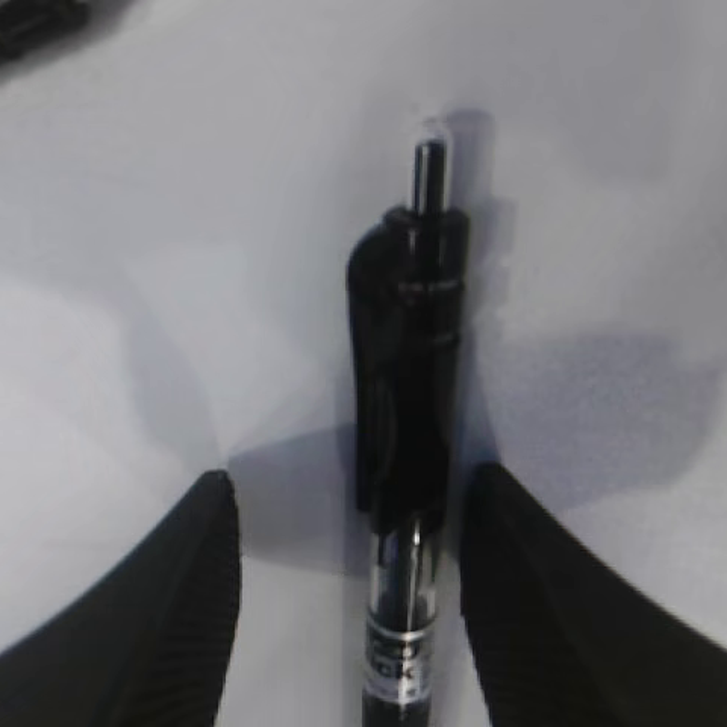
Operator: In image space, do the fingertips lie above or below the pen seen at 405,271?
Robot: below
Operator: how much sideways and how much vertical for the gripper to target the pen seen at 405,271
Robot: right: 0.8 centimeters, then up: 4.2 centimeters
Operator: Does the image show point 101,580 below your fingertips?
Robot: yes
